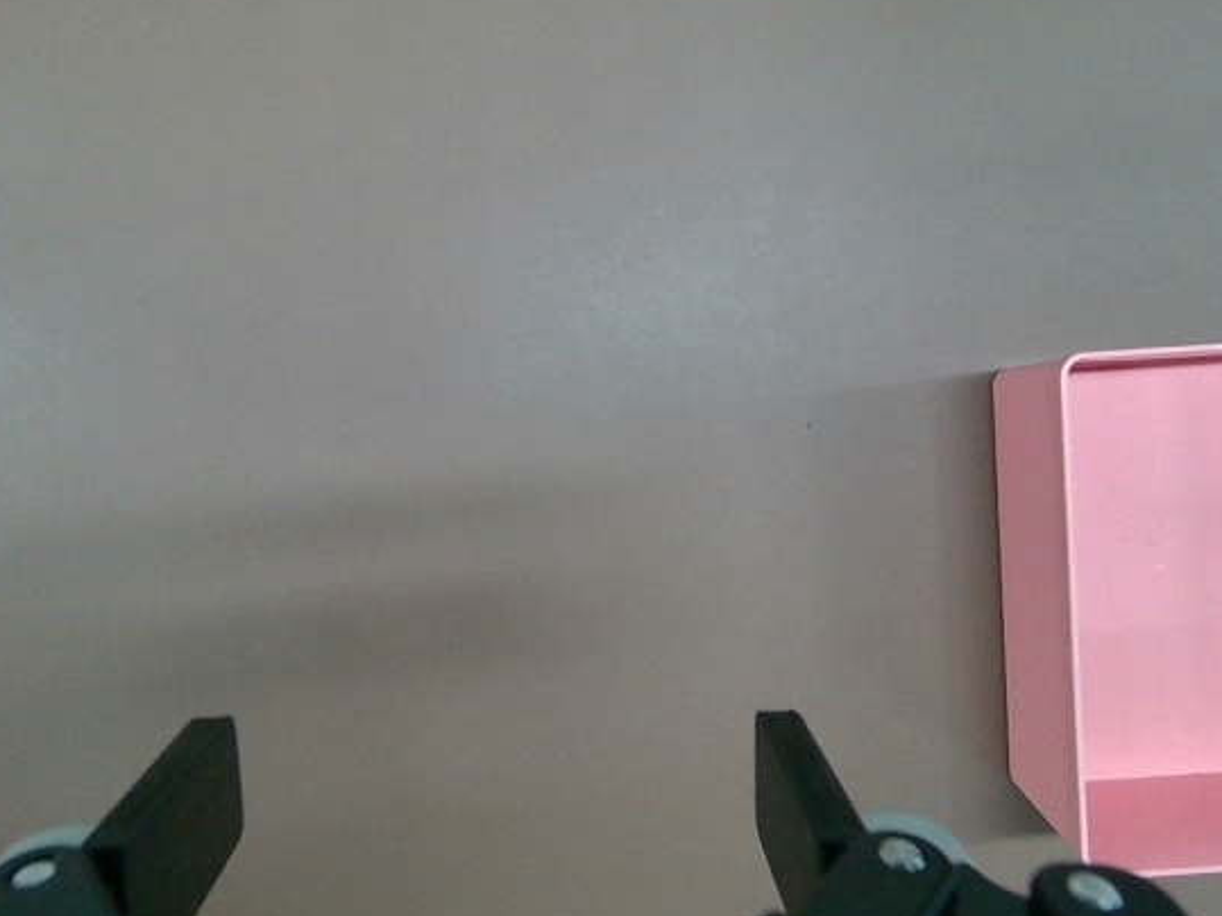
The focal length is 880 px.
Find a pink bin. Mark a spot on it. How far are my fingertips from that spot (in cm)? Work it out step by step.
Where the fingertips would meet: at (501, 724), depth ≈ 16.4 cm
Pink bin: at (1134, 456), depth ≈ 61.6 cm
Forward = object depth - fingertip depth = 61.6 - 16.4 = 45.2 cm
Right of the fingertips ≈ 41.9 cm
Down from the fingertips ≈ -2.3 cm
Total distance = √(forward² + right² + down²) = √(45.2² + 41.9² + (-2.3)²) = 61.7 cm
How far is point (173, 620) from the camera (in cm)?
61.3
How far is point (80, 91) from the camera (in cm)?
59.7
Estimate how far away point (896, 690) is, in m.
0.62
